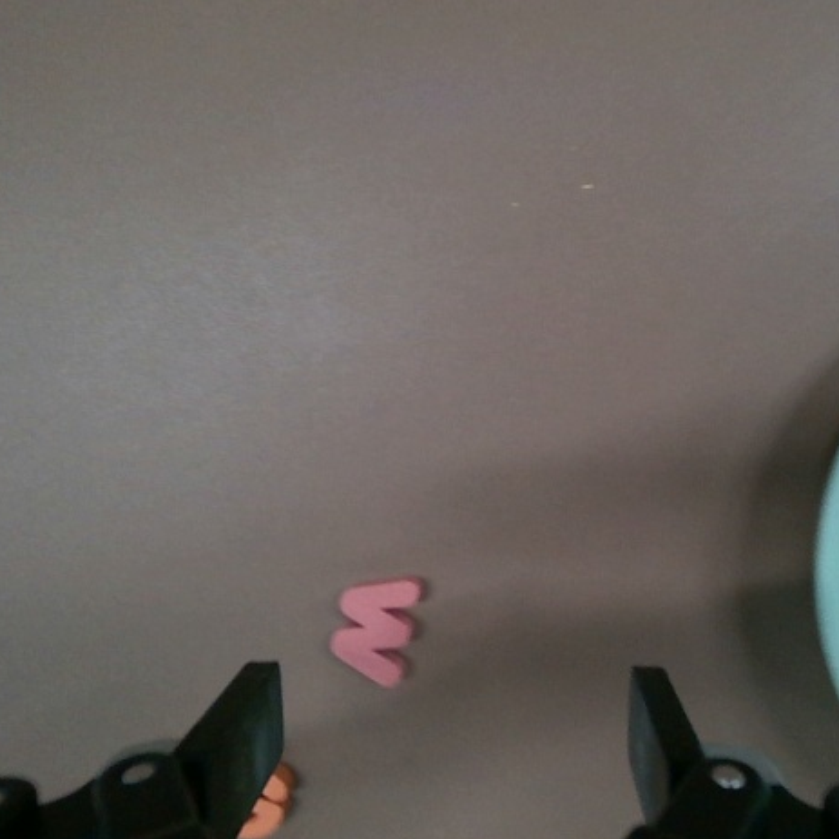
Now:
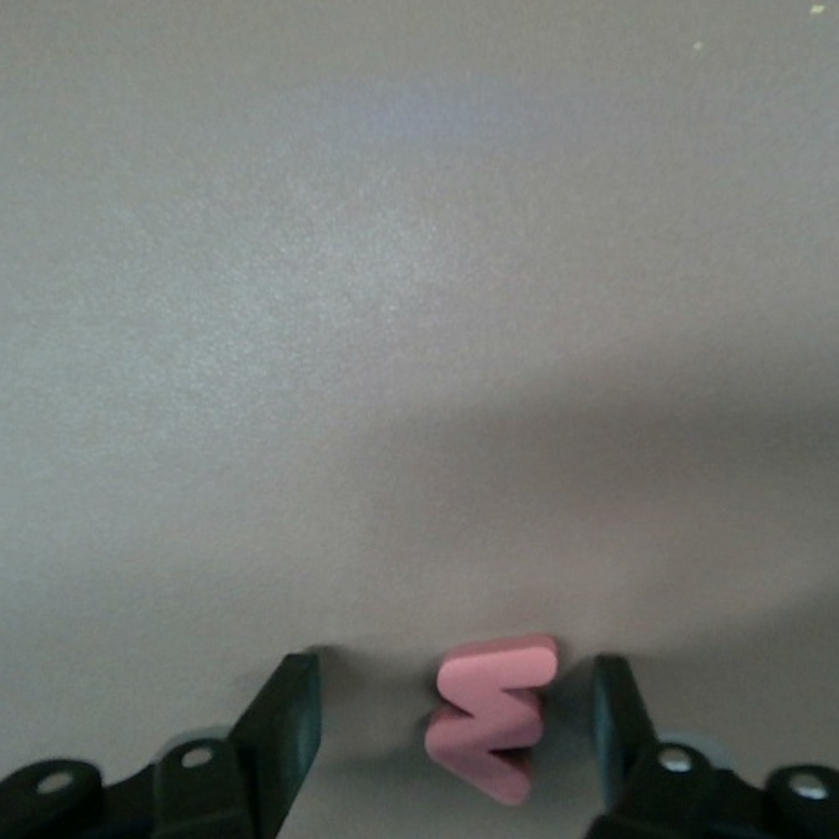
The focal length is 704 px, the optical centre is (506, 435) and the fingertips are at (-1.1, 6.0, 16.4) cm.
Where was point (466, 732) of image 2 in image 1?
[358, 638]
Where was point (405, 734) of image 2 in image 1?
[317, 641]
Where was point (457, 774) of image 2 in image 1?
[352, 666]
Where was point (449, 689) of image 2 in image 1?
[347, 609]
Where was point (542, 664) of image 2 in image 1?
[410, 593]
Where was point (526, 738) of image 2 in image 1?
[397, 642]
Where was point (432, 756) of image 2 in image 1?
[335, 654]
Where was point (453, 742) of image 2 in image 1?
[349, 644]
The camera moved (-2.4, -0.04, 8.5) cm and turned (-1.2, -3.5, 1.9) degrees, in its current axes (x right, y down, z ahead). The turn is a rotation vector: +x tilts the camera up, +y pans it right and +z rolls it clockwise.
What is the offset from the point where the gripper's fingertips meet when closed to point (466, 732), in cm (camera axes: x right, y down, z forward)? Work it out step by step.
In image 1: (358, 638)
Lens distortion: small
With the camera's turn undone = (358, 638) rotated by (1.2, 3.5, -1.9) degrees = (410, 624)
Shift in y = 624 - 732 = -108 px
Pixels from centre = 624 - 435 = 189 px
Depth = (focal length * move down - pixels from centre * move ahead) / shift = (704 * (-0.04) - 189 * 8.5) / (-108) = (-28.16 - 1606.5) / (-108) = -1634.66 / (-108) = 15.1 cm
Right of the camera = (x - centre x) * depth / focal length = (466 - 506) * 15.1 / 704 = -0.9 cm
Down from the camera = (y - centre y) * depth / focal length = (732 - 435) * 15.1 / 704 = 6.4 cm
From the fingertips = (right, down, depth) - fingertips = (-0.9, 6.4, 15.1) - (-1.1, 6.0, 16.4) = (0.2, 0.4, -1.3) cm
Between the fingers? yes
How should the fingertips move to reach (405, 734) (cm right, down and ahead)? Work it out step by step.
In image 1: (317, 641)
Lens distortion: small
With the camera's turn undone = (317, 641) rotated by (1.2, 3.5, -1.9) degrees = (370, 628)
Shift in y = 628 - 734 = -106 px
Pixels from centre = 628 - 435 = 193 px
Depth = (focal length * move down - pixels from centre * move ahead) / shift = (704 * (-0.04) - 193 * 8.5) / (-106) = (-28.16 - 1640.5) / (-106) = -1668.66 / (-106) = 15.7 cm
Right of the camera = (x - centre x) * depth / focal length = (405 - 506) * 15.7 / 704 = -2.3 cm
Down from the camera = (y - centre y) * depth / focal length = (734 - 435) * 15.7 / 704 = 6.7 cm
From the fingertips = (right, down, depth) - fingertips = (-2.3, 6.7, 15.7) - (-1.1, 6.0, 16.4) = (-1.2, 0.7, -0.7) cm
Between the fingers? yes
